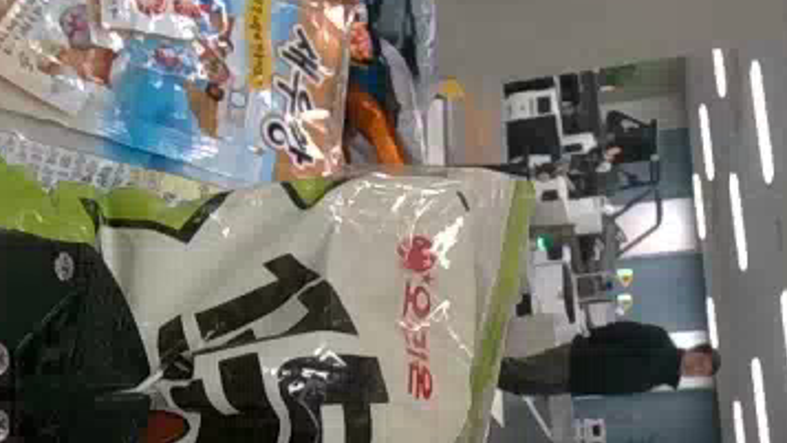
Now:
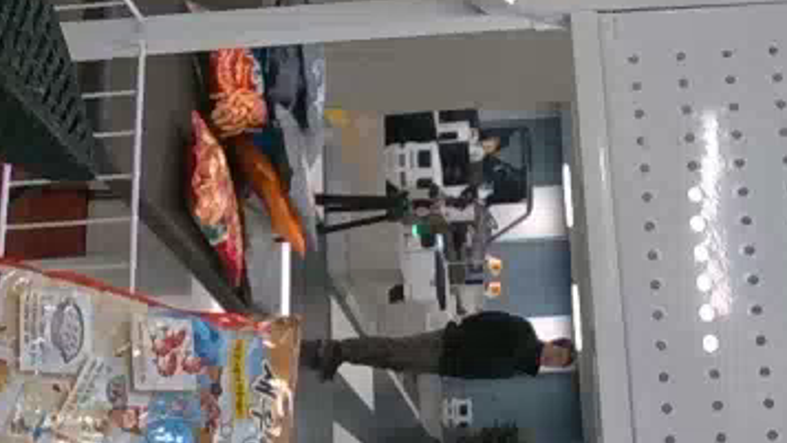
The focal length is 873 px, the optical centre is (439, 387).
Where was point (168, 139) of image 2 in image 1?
hidden
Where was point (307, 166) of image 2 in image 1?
[418, 116]
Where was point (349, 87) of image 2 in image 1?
[465, 57]
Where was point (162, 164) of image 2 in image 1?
hidden
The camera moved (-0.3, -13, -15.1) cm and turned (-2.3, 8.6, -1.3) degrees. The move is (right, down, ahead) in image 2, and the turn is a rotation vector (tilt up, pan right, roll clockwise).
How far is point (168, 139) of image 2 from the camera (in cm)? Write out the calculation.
Same point in image 1: hidden, so can't triangulate
Estimated depth ~ 126.5 cm
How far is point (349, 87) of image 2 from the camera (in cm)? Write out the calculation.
Same point in image 1: (465, 57)
Lens distortion: small
Corrected for the turn = (465, 57) rotated by (2.3, -8.6, 1.3) degrees = (341, 13)
Shift in y = 13 - 87 = -74 px
Pixels from centre = 13 - 387 = -374 px
Depth = (focal length * move down - pixels from centre * move ahead) / shift = (873 * (-13) - (-374) * (-15.1)) / (-74) = (-11349 - 5647.4) / (-74) = -16996.4 / (-74) = 229.7 cm
